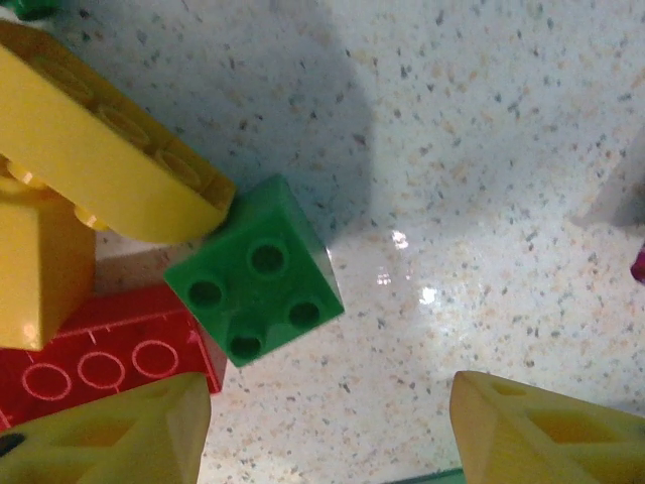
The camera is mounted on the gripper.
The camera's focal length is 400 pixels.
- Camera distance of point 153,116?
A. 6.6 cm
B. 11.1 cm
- B.
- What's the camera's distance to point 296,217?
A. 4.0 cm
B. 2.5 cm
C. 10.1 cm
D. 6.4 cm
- C.
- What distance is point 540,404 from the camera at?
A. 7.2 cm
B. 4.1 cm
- A.
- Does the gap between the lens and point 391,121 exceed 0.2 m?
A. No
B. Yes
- A.
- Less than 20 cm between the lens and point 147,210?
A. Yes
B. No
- A.
